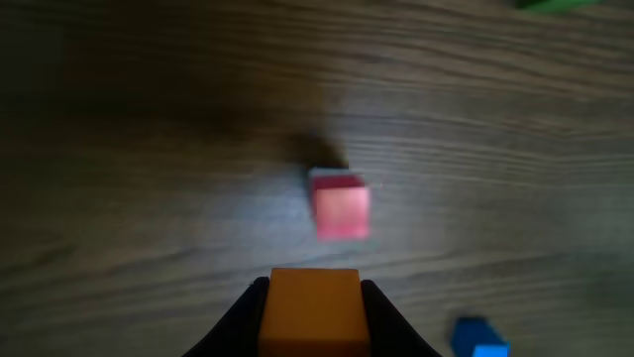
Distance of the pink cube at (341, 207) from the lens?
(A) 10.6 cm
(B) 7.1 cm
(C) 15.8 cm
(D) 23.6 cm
(C)
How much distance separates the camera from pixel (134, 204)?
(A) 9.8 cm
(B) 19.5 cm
(B)
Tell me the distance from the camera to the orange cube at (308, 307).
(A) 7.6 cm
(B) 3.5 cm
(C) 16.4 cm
(A)
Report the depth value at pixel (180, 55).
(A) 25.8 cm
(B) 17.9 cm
(B)
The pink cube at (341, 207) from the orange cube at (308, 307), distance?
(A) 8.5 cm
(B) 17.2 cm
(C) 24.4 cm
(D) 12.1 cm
(A)
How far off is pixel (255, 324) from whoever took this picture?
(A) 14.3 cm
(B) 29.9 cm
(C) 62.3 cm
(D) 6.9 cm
(D)
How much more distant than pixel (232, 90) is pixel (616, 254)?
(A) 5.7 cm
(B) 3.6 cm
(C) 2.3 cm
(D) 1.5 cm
(A)
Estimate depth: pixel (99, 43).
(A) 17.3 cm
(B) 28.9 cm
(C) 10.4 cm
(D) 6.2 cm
(A)
